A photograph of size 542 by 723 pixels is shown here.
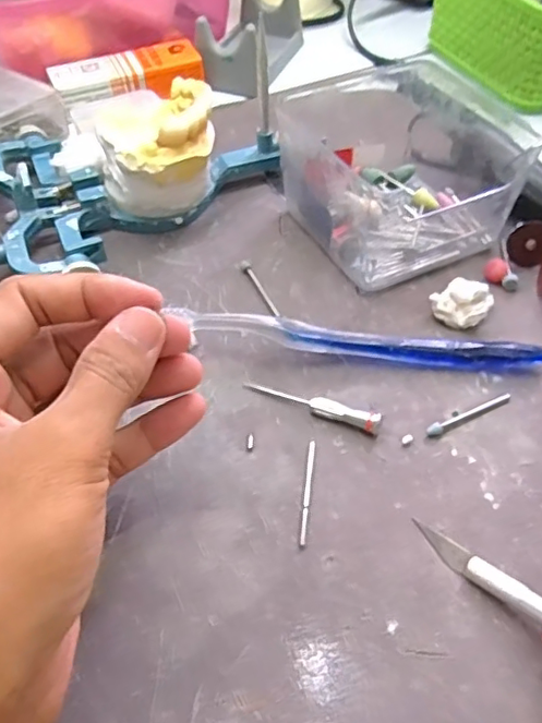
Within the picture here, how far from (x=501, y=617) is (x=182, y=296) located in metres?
0.196

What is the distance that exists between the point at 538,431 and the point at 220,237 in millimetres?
186

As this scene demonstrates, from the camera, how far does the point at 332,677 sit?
19.2cm

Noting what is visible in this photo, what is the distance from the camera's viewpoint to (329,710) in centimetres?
18.6

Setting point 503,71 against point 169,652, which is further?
point 503,71

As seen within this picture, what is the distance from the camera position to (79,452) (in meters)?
0.159

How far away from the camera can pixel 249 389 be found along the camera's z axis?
0.878ft

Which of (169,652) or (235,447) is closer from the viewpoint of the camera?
(169,652)

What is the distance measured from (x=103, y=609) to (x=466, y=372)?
17.6 centimetres

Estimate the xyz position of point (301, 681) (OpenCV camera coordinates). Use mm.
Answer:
(10, 100, 191)

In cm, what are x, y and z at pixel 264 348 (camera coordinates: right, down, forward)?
(-0.3, -0.6, 28.5)

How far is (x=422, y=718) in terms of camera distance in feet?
0.604

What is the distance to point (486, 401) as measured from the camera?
0.867 feet

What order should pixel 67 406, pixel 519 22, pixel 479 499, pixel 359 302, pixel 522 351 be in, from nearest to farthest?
pixel 67 406 → pixel 479 499 → pixel 522 351 → pixel 359 302 → pixel 519 22

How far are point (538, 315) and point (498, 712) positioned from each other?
0.181 m

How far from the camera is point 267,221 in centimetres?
34.6

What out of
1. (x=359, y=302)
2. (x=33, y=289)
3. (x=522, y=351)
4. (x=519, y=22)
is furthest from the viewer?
(x=519, y=22)

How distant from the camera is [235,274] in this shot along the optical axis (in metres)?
0.317

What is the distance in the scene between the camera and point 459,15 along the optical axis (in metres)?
0.449

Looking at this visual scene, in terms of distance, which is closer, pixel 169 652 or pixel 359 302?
pixel 169 652

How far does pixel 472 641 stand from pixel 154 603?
0.106m

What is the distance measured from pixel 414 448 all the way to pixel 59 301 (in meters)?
0.145

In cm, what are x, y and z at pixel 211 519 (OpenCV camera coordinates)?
(-2.2, 5.8, 22.7)
